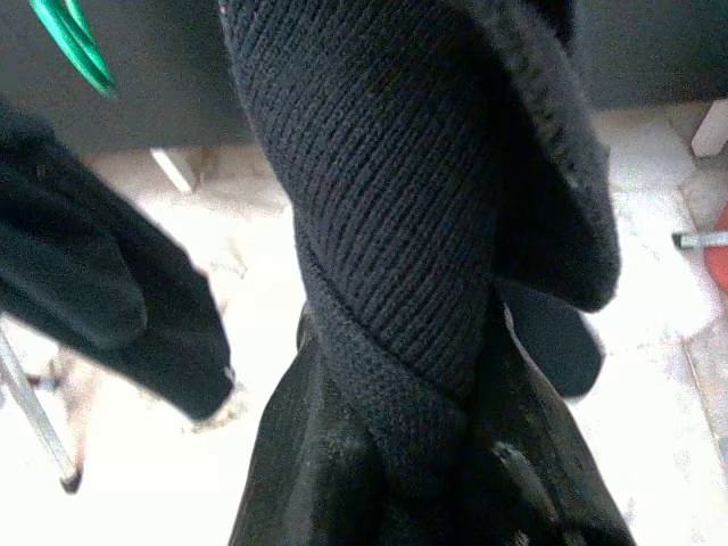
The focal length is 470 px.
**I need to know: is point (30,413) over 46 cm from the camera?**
yes

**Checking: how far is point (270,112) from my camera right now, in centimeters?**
approx. 5.6 cm

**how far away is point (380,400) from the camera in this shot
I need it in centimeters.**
approx. 5.6 cm

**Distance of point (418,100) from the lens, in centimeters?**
approx. 5.4 cm

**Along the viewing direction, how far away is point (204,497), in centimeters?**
approx. 77.5 cm

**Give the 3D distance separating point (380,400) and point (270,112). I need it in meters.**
approx. 0.037 m

